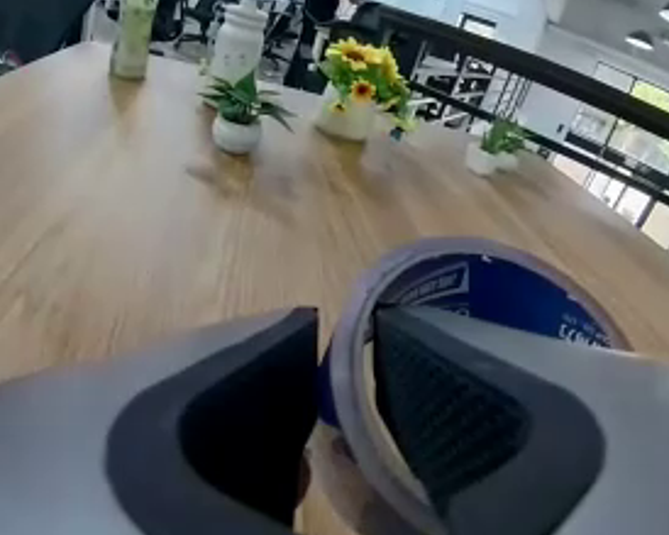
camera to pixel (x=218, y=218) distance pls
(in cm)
About 33.4 cm.
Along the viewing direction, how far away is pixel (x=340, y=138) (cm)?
About 59.1 cm.
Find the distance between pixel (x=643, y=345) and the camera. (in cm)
About 36.2 cm.
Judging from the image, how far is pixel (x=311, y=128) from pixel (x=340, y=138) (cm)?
About 5.4 cm.
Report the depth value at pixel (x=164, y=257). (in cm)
About 27.8 cm.
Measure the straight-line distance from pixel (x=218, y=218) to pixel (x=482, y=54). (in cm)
About 104.5 cm.
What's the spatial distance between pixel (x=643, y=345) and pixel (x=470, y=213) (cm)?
About 27.7 cm.
